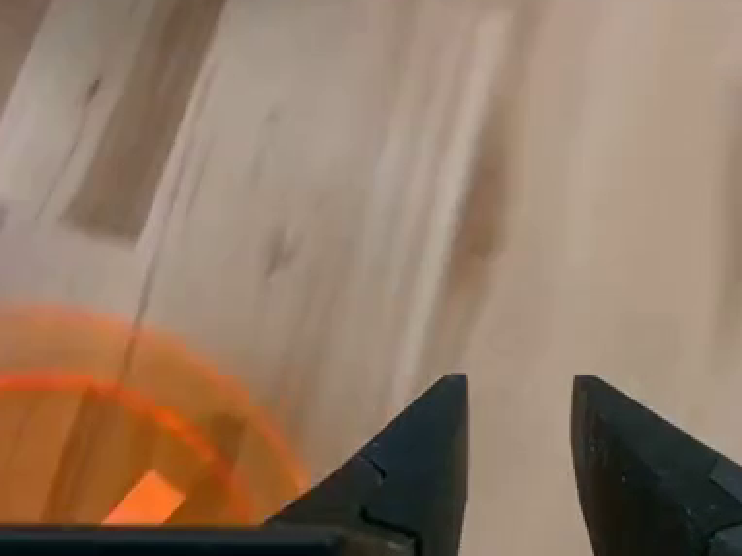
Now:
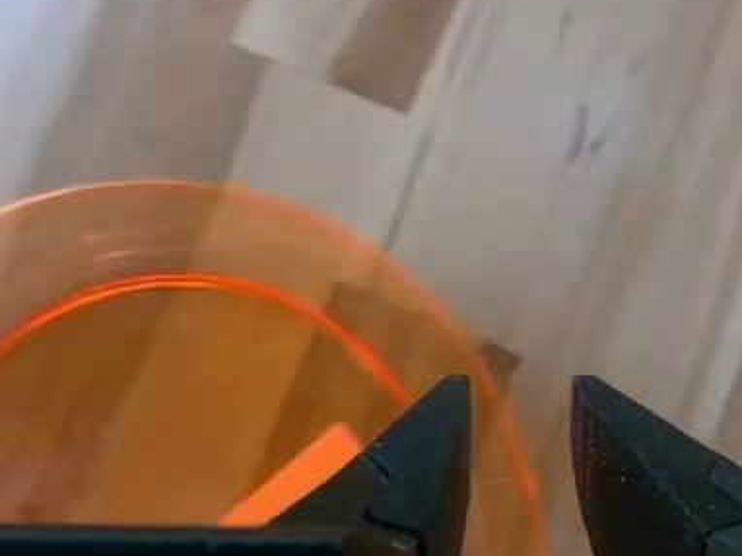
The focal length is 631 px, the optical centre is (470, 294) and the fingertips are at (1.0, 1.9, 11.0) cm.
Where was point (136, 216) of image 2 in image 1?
out of view
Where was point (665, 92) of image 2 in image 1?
[337, 219]
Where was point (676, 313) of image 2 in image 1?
[363, 364]
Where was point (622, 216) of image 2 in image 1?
[315, 304]
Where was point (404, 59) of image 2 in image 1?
[129, 201]
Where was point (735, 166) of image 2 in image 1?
[392, 261]
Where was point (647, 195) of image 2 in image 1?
[332, 287]
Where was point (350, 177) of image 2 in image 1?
[93, 296]
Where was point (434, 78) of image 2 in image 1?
[155, 215]
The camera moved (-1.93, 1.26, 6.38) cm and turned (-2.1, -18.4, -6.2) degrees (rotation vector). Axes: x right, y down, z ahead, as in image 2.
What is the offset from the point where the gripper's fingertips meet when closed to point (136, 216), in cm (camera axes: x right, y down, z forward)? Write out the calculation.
Match in image 1: out of view, so can't triangulate
Depth by eye: about 14.4 cm
Right of the camera = (x - centre x) * depth / focal length = (136 - 470) * 14.4 / 631 = -7.6 cm
Down from the camera = (y - centre y) * depth / focal length = (216 - 294) * 14.4 / 631 = -1.8 cm
From the fingertips = (right, down, depth) - fingertips = (-7.6, -1.8, 14.4) - (1.0, 1.9, 11.0) = (-8.6, -3.7, 3.4) cm
Is that point where the fingertips would close? no
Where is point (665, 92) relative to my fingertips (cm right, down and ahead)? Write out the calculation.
Match in image 1: (337, 219)
Lens distortion: small
Without the rotation = (337, 219) rotated by (2.1, 18.4, 6.2) degrees = (551, 194)
Disparity in x = 551 - 665 = -114 px
Pixels from centre = 551 - 470 = 81 px
Depth = (focal length * move right - pixels from centre * move ahead) / disparity = (631 * (-1.93) - 81 * 6.38) / (-114) = (-1217.83 - 516.78) / (-114) = -1734.61 / (-114) = 15.2 cm
Right of the camera = (x - centre x) * depth / focal length = (665 - 470) * 15.2 / 631 = 4.7 cm
Down from the camera = (y - centre y) * depth / focal length = (92 - 294) * 15.2 / 631 = -4.9 cm
From the fingertips = (right, down, depth) - fingertips = (4.7, -4.9, 15.2) - (1.0, 1.9, 11.0) = (3.7, -6.8, 4.2) cm
Is that point where the fingertips would close? no
